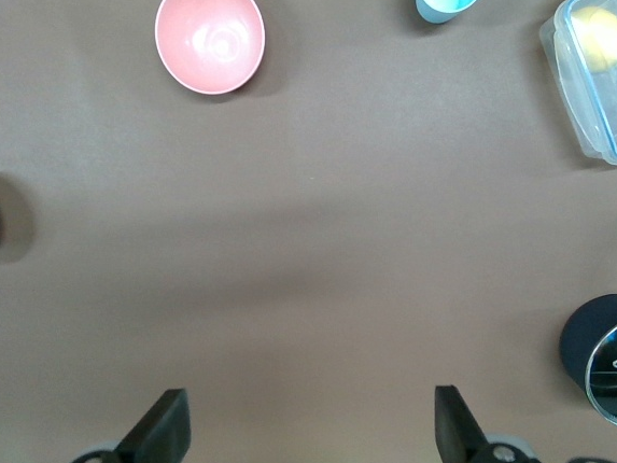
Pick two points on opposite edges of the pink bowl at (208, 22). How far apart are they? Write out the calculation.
Actual span ≈ 13.6 cm
Opposite edges: (155, 37), (264, 37)
Span in the image = 264 - 155 = 109 px
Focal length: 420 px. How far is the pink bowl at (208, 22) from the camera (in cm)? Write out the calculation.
Distance = focal length · actual span / span in the image = 420 · 13.6 / 109 = 52.4 cm
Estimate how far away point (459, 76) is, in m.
0.56
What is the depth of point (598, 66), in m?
0.51
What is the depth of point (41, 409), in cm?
69.5
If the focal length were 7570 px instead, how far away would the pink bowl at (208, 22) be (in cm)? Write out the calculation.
Distance = focal length · actual span / span in the image = 7570 · 13.6 / 109 = 944.5 cm
